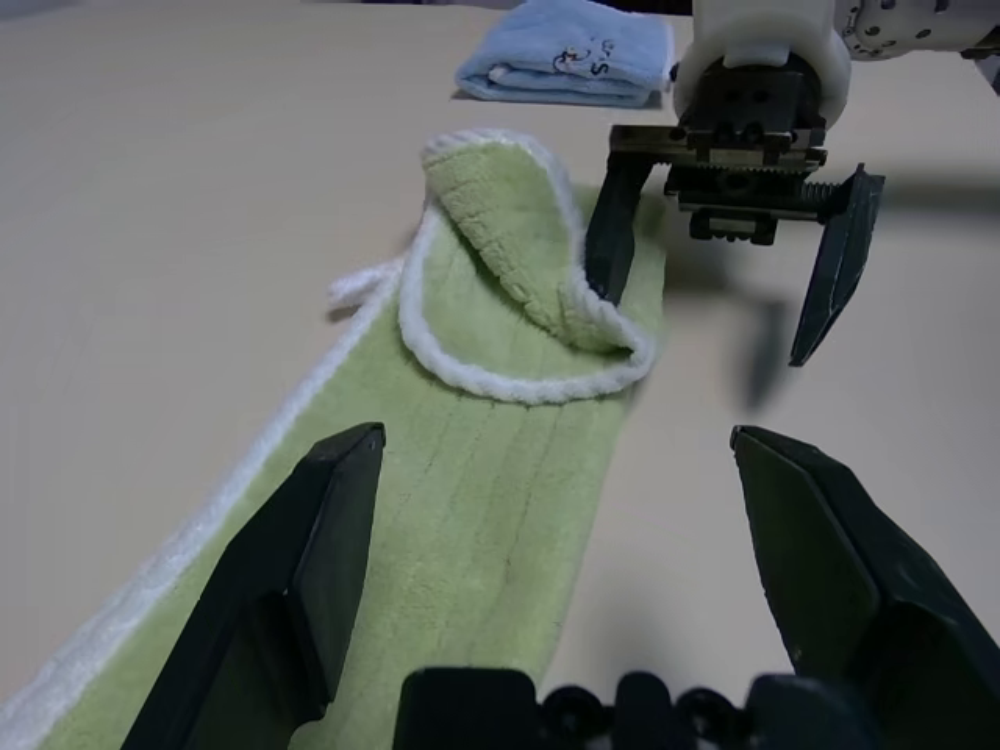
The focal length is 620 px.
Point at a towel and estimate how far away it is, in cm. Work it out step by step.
Location: (553, 50)
Opposite edges: (480, 47), (672, 57)
Apparent span = √((672 - 480)² + (57 - 47)²) = 192 px
True span ≈ 15.4 cm
Depth = focal length · true span / apparent span = 620 · 15.4 / 192 = 49.7 cm
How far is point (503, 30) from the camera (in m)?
0.523
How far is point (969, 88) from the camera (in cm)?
49.5
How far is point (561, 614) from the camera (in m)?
0.179
